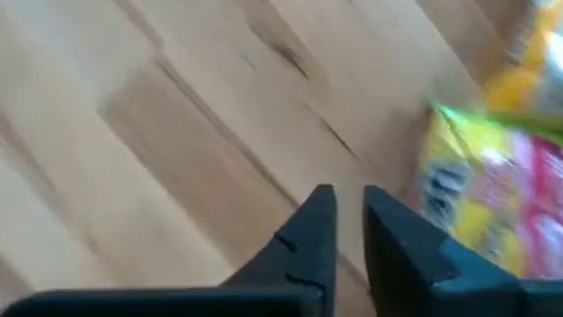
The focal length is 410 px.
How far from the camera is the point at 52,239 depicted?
202 mm

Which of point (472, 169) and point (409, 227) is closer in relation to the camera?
point (409, 227)

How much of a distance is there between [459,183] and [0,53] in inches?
7.67

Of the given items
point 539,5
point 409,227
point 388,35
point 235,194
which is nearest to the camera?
point 409,227

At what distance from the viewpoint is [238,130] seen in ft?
0.570

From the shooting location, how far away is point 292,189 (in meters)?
0.177

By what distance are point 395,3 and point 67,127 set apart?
0.149m

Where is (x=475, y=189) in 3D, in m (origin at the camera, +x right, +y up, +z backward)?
(0.067, -0.011, -0.136)

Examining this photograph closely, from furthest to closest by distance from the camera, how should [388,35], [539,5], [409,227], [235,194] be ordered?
1. [235,194]
2. [388,35]
3. [539,5]
4. [409,227]

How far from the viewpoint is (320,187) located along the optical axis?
0.342 ft

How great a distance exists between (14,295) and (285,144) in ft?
0.510

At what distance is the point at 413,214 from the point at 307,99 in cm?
9.1

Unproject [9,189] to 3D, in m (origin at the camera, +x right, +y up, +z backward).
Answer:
(-0.125, -0.014, -0.198)

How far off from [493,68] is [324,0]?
7.2 cm

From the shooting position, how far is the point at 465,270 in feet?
0.201

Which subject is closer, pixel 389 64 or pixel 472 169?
pixel 472 169

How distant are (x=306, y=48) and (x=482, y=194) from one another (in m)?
0.086

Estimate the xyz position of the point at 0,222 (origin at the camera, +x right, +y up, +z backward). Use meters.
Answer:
(-0.131, -0.030, -0.203)

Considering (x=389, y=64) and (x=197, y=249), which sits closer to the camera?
(x=389, y=64)

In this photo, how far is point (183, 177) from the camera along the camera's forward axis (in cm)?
18.3

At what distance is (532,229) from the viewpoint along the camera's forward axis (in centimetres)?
13.3

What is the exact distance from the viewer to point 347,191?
0.173 metres

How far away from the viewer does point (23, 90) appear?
0.184 m
